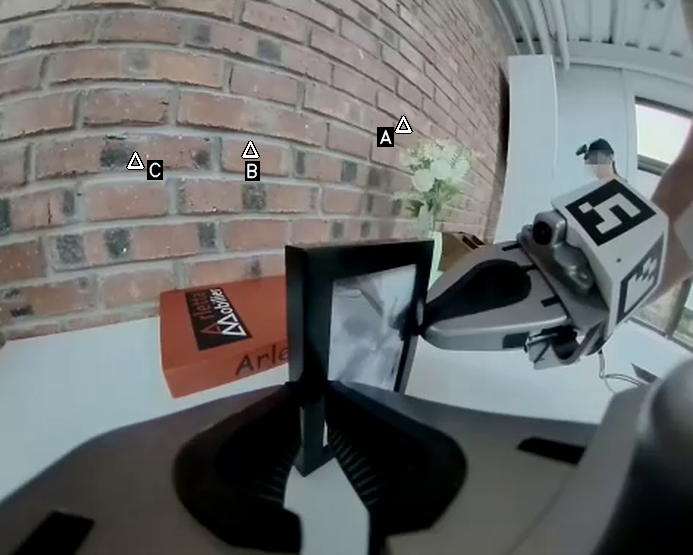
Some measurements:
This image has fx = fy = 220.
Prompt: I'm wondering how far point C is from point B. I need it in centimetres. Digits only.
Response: 15.7

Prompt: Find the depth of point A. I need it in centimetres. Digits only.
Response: 47.6

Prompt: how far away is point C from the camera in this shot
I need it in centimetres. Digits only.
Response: 17.5

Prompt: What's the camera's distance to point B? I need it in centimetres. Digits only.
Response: 27.2

